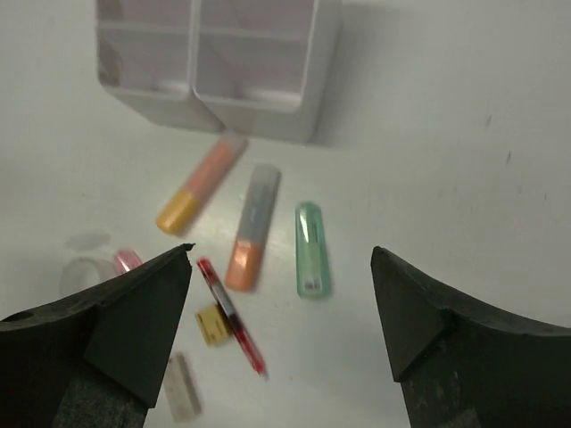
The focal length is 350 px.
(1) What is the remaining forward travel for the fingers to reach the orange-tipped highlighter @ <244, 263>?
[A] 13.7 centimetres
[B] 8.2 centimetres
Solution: [B]
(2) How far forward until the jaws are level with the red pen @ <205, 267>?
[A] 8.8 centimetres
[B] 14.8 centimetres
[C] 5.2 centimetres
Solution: [A]
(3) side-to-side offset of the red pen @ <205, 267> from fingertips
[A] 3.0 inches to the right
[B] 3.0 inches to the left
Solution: [B]
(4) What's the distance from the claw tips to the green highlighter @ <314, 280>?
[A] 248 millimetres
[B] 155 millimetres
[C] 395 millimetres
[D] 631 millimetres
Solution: [B]
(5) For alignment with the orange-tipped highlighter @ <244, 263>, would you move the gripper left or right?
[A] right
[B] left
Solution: [B]
